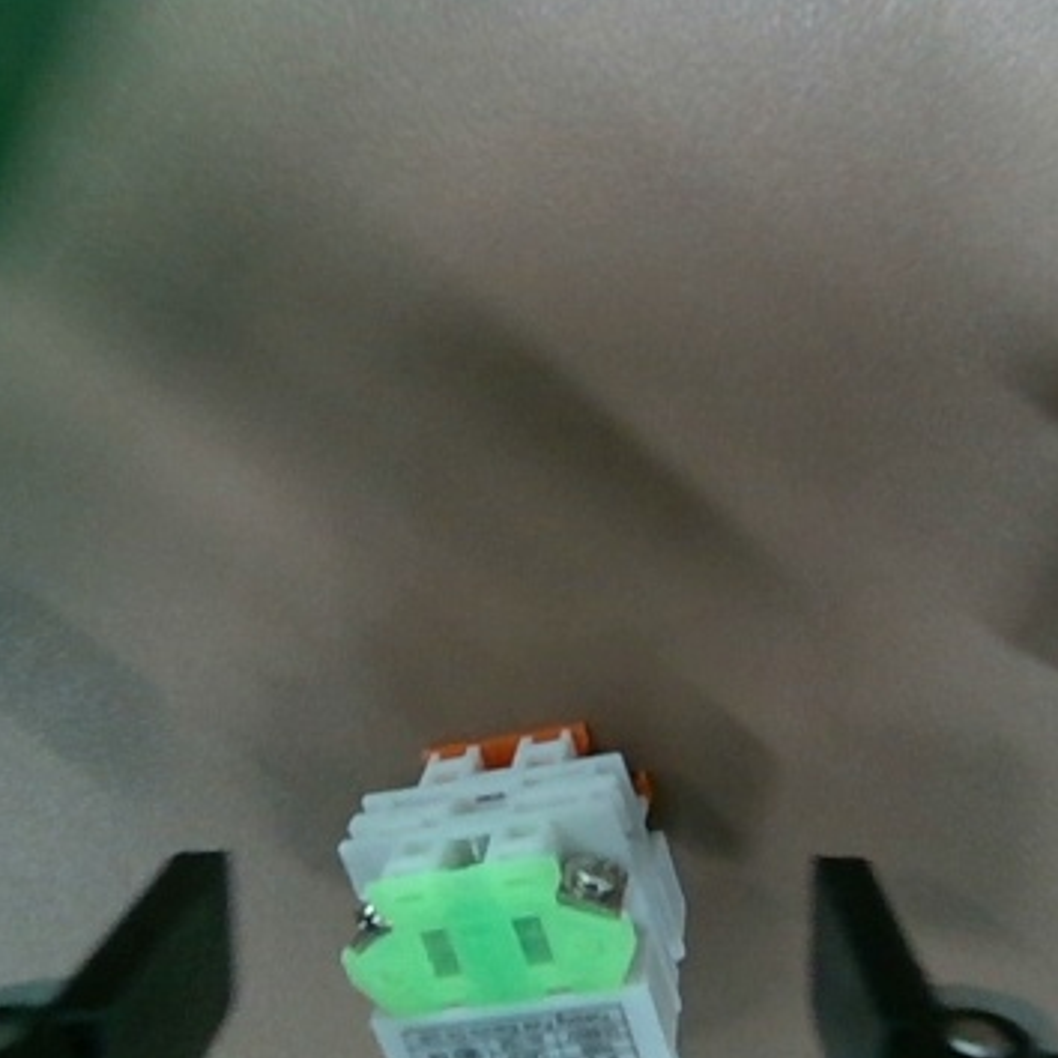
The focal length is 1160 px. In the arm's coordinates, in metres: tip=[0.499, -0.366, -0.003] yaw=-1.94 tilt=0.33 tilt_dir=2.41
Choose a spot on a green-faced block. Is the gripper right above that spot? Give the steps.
Green-faced block: pixel (509, 978)
Going straight down, the gripper lands at: (522, 896)
Error right in the image ≈ 0.001 m
Error up in the image ≈ 0.003 m
Image right, in the arm's axes = (cos(yaw), sin(yaw)) = (cos(-1.94), sin(-1.94)) = (-0.361, -0.933)
Image up, in the arm's axes = (-sin(yaw), cos(yaw)) = (0.933, -0.361)
Move = error right × image right + error up × image up = 0.001 × (-0.361, -0.933) + 0.003 × (0.933, -0.361) = (0.002, -0.002) m
New position = tip + move = (0.499, -0.366) + (0.002, -0.002) = (0.501, -0.368) m
Distance to move = √(0.002² + (-0.002)²) = 0.003 m
Lined up (within 0.02 m)? 0.003 < 0.02, so yes
